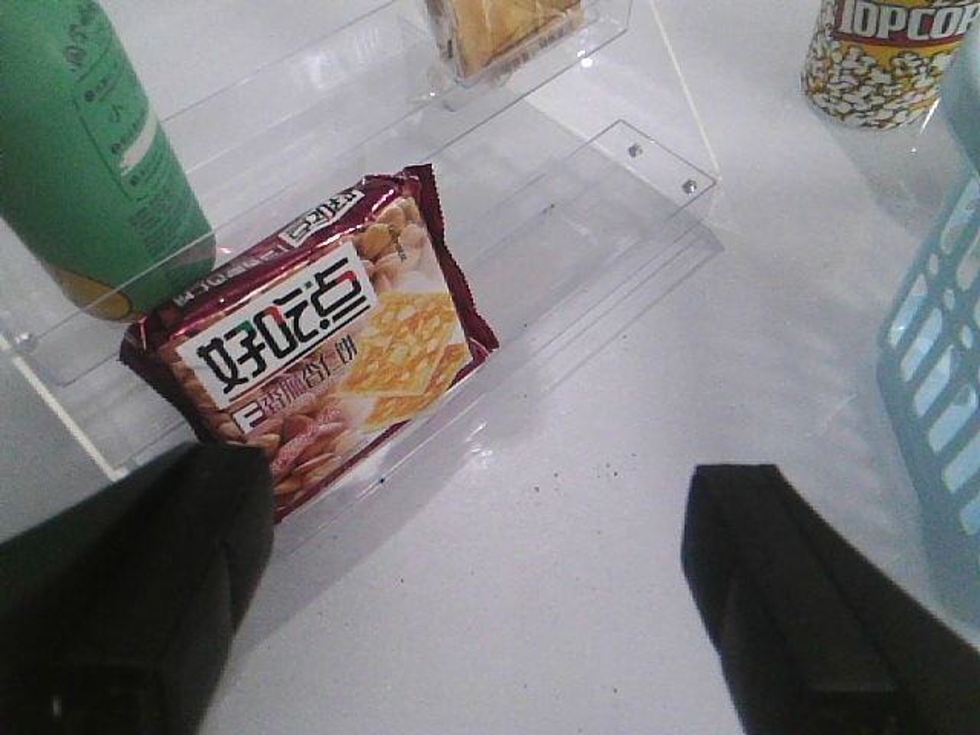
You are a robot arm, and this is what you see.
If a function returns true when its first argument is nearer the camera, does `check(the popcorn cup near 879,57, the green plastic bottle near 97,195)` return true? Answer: no
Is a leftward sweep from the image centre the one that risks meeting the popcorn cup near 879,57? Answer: no
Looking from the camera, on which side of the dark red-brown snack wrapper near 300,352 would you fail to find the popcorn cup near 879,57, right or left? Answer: left
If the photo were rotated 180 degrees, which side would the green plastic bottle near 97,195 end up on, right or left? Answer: right
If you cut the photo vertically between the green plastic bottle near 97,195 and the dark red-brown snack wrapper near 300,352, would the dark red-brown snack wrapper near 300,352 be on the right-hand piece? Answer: yes
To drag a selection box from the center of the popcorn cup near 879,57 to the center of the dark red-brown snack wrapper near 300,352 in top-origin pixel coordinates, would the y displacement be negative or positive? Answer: positive
